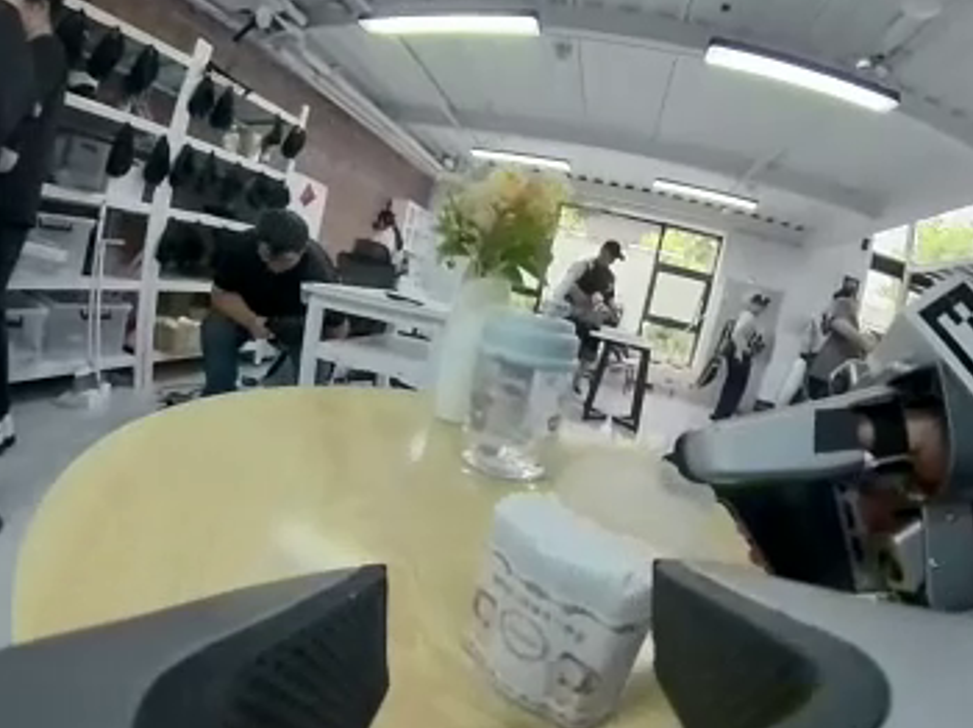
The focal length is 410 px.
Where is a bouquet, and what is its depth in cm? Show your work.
Location: (499, 220)
Edge pixels: (441, 215), (553, 231)
Size in the image = √((553 - 441)² + (231 - 215)²) = 113 px
Real size ≈ 11.8 cm
Depth = focal length · real size / size in the image = 410 · 11.8 / 113 = 42.8 cm
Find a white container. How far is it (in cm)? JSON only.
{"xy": [535, 646], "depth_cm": 13.3}
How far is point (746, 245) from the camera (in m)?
5.11
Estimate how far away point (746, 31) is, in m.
2.08
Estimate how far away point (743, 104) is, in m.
2.93
